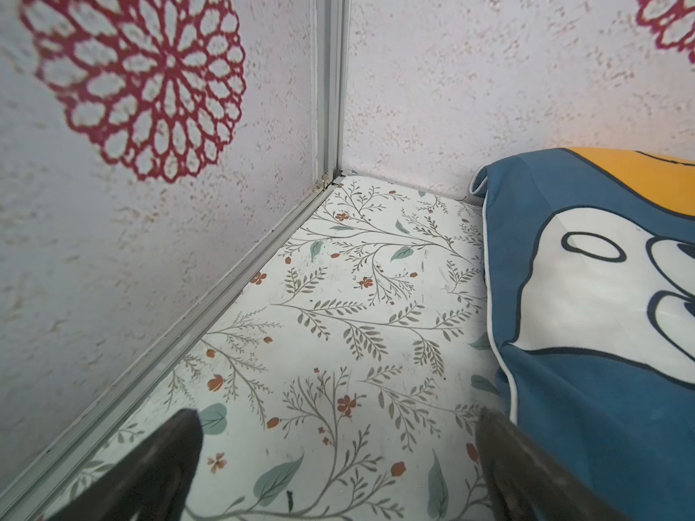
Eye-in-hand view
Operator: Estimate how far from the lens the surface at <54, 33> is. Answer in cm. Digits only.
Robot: 16.3
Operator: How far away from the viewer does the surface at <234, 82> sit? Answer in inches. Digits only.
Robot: 11.1
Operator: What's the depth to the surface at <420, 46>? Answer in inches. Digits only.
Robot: 14.0
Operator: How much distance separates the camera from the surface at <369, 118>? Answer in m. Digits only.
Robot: 0.435
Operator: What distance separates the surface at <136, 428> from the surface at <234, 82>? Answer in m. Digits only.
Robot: 0.279
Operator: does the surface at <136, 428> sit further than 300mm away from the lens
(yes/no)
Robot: No
